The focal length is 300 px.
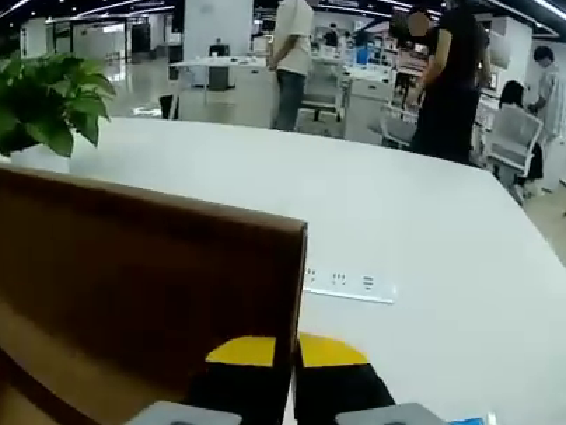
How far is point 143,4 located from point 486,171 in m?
6.635

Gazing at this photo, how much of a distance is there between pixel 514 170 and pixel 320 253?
2636 millimetres

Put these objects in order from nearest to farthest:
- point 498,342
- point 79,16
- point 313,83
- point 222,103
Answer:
point 498,342 → point 313,83 → point 222,103 → point 79,16

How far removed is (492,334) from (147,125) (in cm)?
105.1

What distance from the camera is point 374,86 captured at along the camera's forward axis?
2575mm

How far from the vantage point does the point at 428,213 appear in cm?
55.2

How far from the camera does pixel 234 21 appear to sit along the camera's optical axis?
14.852ft

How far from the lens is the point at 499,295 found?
1.200ft

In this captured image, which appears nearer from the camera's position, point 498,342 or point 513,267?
point 498,342

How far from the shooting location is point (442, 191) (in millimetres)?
644

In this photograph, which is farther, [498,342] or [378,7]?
[378,7]

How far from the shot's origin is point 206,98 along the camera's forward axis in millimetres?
3824

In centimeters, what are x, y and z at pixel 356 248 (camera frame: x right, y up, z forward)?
(11.5, -5.7, 44.9)

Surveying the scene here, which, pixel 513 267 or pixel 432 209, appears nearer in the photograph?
pixel 513 267

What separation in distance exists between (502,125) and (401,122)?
1.064 meters

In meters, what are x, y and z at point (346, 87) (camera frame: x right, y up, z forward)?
(0.642, 1.239, 2.712)

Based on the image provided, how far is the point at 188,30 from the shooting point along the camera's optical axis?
176.21 inches

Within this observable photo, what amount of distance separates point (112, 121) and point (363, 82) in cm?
236.5

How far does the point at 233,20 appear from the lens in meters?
4.513

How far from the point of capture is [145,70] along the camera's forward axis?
491.7cm

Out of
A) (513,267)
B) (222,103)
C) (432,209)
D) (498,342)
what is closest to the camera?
(498,342)

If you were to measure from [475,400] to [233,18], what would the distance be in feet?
18.977

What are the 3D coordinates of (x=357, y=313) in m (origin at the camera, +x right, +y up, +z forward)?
(0.093, -0.126, 0.345)
